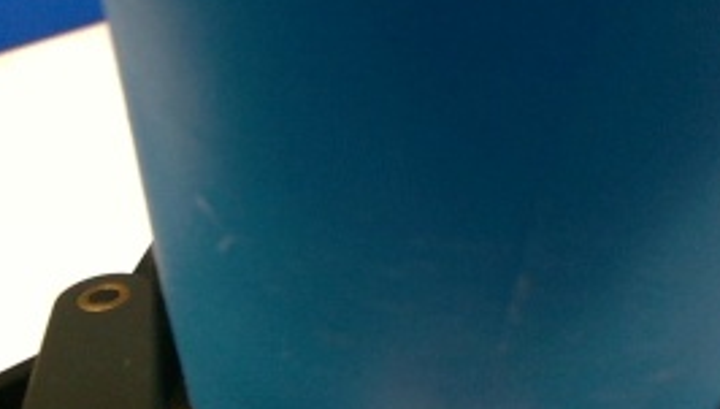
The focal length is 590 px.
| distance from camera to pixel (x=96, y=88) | 320 millimetres |
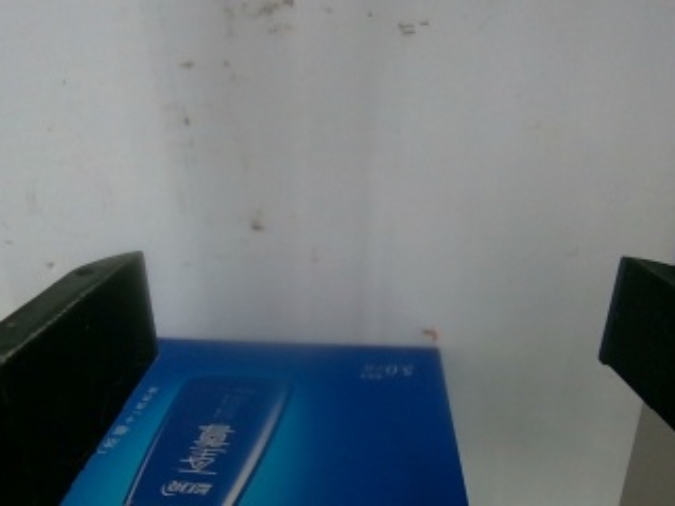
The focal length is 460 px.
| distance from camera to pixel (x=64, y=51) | 266 millimetres |
